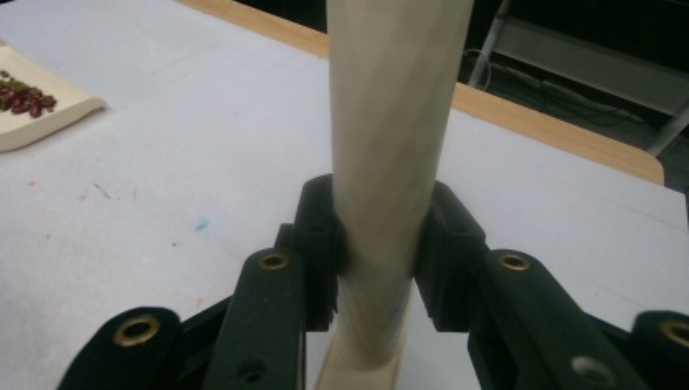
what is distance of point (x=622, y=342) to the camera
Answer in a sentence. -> The estimated depth of point (x=622, y=342) from the camera is 6.2 centimeters.
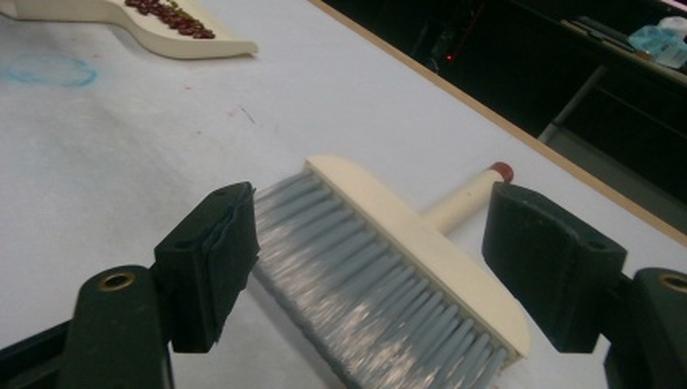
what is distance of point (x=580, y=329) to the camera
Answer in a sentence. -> The estimated depth of point (x=580, y=329) from the camera is 7.1 centimeters.
